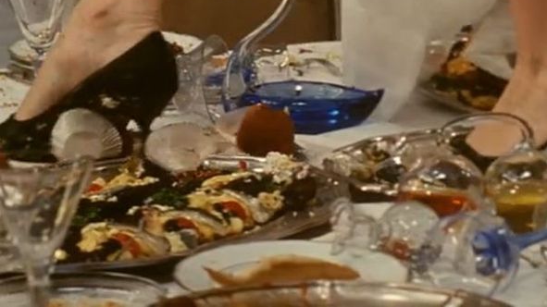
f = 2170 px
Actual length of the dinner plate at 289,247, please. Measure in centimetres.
19.2 cm
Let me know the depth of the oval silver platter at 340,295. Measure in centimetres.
171.4 cm
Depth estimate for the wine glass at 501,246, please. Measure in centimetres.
190.0 cm
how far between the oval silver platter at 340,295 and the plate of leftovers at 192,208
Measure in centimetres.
34.2 cm
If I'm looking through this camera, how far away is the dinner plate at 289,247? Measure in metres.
1.927 m
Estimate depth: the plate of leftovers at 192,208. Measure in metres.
2.023 m
